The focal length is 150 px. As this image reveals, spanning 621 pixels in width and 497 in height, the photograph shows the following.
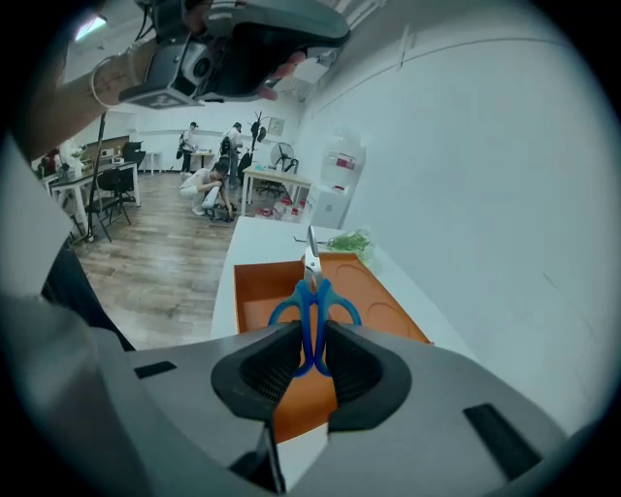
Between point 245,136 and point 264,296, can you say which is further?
point 245,136

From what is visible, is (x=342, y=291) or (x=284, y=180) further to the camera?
(x=284, y=180)

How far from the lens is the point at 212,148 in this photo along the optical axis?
3.306 meters

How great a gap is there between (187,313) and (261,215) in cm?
100.9

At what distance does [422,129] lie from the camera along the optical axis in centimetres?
58.4

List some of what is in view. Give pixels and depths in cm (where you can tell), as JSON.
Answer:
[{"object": "scissors", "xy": [313, 309]}, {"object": "container", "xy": [255, 303], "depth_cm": 24.7}]

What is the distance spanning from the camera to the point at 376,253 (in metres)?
0.573

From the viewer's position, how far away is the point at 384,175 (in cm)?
88.2

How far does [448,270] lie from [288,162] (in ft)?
13.252

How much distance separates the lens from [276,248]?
41.1 centimetres

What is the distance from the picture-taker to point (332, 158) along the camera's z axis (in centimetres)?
107.8

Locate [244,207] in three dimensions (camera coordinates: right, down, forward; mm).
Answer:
(-903, -547, 1799)

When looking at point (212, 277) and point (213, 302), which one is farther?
point (212, 277)

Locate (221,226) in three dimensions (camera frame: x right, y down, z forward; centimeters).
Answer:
(-114.2, -27.7, 166.7)

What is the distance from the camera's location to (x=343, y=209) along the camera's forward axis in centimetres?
128.0

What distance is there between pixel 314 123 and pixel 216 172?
210.0 cm

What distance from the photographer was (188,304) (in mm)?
803

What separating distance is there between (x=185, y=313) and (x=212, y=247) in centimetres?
75.1
